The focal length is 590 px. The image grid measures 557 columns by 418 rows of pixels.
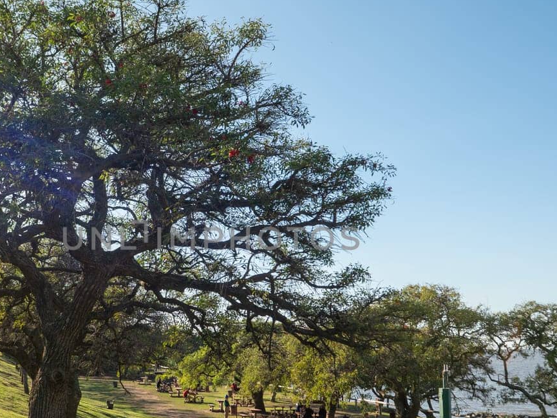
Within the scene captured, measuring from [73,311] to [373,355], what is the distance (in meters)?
9.37

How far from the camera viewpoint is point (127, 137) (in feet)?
30.4

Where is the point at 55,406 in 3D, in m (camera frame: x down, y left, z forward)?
(3.42, 3.87, 9.62)

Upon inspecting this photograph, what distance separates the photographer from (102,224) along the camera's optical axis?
10388 millimetres

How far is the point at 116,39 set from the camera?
10.8 m

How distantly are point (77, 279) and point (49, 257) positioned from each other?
2.17 meters

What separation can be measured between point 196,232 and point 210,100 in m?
2.39

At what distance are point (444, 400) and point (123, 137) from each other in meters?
13.9

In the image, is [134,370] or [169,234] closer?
[169,234]

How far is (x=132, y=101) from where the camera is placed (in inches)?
358

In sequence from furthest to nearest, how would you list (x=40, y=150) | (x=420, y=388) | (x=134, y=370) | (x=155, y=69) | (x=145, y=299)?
(x=134, y=370), (x=420, y=388), (x=145, y=299), (x=155, y=69), (x=40, y=150)

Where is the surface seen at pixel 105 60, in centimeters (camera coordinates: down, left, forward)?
(-278, 324, 1075)

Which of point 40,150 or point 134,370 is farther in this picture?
point 134,370

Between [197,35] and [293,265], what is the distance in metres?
4.95

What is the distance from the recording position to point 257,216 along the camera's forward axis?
10754 mm

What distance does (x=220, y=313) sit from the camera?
13.3 m

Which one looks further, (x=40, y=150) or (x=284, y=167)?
(x=284, y=167)

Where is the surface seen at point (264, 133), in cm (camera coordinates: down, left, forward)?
(-145, 28, 1131)

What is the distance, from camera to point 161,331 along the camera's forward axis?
20.2 meters

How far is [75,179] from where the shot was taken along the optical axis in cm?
922

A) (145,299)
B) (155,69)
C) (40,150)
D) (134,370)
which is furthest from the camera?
(134,370)

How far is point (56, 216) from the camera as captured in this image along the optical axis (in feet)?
31.7

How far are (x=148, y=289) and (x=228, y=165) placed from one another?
122 inches
